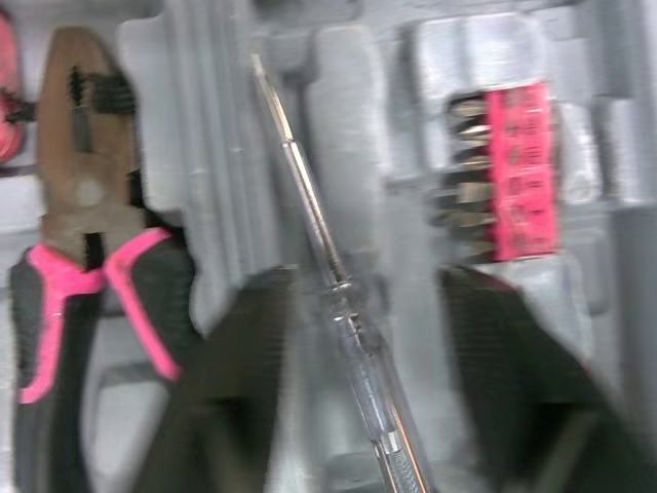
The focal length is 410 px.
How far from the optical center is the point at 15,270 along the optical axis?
0.365ft

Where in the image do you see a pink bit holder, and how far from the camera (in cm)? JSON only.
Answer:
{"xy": [518, 169], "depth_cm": 11.5}

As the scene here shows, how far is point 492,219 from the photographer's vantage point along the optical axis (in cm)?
11.6

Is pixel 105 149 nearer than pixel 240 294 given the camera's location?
No

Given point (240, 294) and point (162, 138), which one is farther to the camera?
point (162, 138)

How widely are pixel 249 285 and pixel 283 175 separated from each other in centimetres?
4.1

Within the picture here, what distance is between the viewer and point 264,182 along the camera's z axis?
114mm

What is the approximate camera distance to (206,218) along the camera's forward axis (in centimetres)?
11.3

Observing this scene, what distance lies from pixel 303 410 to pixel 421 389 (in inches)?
1.42

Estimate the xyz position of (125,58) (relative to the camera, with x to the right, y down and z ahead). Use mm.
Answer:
(-58, -53, 114)

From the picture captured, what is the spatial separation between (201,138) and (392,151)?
5.5 centimetres

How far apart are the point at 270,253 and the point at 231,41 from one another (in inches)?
2.36

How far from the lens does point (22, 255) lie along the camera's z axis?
0.372 feet

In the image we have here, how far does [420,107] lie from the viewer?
11.9 cm

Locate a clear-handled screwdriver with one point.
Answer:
(318,227)

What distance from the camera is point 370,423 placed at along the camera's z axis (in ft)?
0.354

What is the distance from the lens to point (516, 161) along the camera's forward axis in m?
0.115

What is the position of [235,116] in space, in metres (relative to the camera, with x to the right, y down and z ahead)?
(-0.026, -0.036, 0.112)
